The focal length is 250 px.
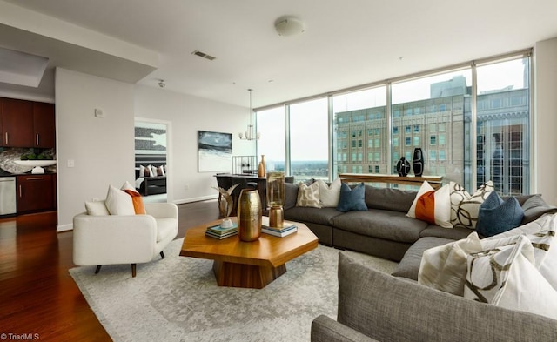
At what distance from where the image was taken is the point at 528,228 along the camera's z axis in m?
1.28

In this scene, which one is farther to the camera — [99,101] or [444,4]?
[99,101]

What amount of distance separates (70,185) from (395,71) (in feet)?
20.0

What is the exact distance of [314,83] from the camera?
5754mm

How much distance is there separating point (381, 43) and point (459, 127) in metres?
2.27

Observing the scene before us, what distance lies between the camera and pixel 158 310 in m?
1.89

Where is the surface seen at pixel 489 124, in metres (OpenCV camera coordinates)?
(3.63, -0.79, 4.37)

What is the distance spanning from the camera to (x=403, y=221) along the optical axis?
271 cm

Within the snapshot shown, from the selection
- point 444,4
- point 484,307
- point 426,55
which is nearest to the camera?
point 484,307

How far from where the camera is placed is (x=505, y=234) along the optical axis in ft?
3.79

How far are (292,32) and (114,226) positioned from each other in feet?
9.94

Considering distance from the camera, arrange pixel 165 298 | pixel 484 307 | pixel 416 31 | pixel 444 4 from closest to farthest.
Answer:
pixel 484 307
pixel 165 298
pixel 444 4
pixel 416 31

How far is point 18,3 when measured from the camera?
9.04ft

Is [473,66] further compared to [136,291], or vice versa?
[473,66]

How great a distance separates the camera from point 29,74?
4.80 meters

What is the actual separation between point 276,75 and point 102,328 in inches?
185

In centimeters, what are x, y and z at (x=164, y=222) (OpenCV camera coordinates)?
(-129, 58, 288)

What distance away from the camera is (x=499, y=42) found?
3.77 metres

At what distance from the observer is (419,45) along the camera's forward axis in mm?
3855

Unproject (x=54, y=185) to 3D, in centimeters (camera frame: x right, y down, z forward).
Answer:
(-507, 33, 575)

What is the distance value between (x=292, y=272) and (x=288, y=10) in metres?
2.89

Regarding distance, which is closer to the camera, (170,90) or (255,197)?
(255,197)

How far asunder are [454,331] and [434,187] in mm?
3661
